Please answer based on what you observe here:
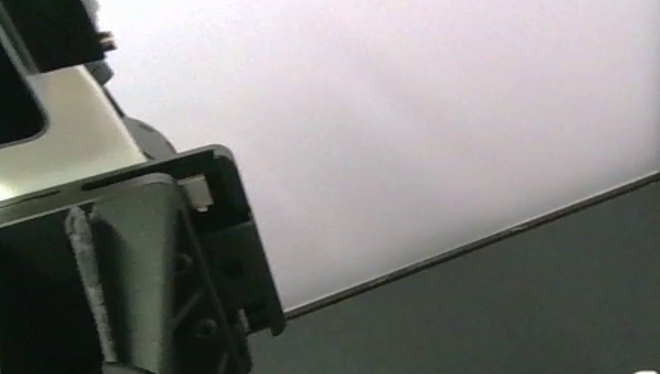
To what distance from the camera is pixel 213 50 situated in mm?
645

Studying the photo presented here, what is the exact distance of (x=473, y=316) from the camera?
0.673 m

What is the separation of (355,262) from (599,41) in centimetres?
39.6

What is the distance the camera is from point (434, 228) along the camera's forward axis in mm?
808

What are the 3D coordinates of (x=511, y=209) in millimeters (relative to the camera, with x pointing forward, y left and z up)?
(836, -237, -28)

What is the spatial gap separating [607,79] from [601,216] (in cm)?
17.3

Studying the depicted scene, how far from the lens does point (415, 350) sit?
0.650 metres

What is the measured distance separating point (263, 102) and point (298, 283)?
222 millimetres

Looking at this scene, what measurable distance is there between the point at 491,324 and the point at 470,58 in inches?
11.49

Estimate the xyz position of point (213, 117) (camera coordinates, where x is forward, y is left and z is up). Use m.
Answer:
(0.671, 0.109, 0.066)

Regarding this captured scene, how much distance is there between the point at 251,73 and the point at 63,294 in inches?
19.72

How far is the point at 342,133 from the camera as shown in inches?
28.24

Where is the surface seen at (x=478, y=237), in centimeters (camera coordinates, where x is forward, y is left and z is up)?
(83.7, -19.3, -6.6)

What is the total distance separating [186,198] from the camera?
199 millimetres

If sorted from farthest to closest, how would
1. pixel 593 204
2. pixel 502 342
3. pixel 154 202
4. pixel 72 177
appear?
pixel 593 204
pixel 502 342
pixel 72 177
pixel 154 202

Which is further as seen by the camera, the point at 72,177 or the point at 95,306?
the point at 72,177

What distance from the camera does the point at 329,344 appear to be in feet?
2.253

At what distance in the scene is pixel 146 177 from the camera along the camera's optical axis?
0.187m

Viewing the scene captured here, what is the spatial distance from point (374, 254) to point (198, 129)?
0.847 ft

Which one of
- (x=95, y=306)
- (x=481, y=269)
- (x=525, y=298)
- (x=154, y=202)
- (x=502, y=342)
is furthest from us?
(x=481, y=269)

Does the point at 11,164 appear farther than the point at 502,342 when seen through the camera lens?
No

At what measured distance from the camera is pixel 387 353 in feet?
2.153

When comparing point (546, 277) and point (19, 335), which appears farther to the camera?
point (546, 277)
